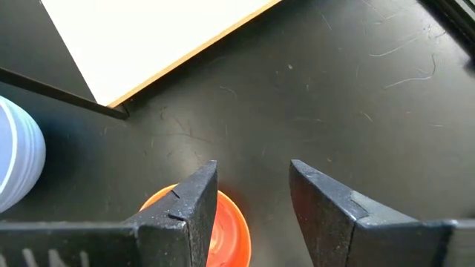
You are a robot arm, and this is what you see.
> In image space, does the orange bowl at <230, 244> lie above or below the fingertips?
below
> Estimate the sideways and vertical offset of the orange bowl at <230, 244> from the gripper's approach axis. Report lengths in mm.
left: 17, then down: 154
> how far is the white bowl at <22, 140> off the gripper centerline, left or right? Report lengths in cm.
left: 22.4
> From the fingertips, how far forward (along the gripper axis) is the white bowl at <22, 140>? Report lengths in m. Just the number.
0.124
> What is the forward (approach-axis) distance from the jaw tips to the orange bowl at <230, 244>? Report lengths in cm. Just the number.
11.0
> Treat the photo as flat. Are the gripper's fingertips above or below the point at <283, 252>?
above
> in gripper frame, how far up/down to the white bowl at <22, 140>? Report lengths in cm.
down: 3.5
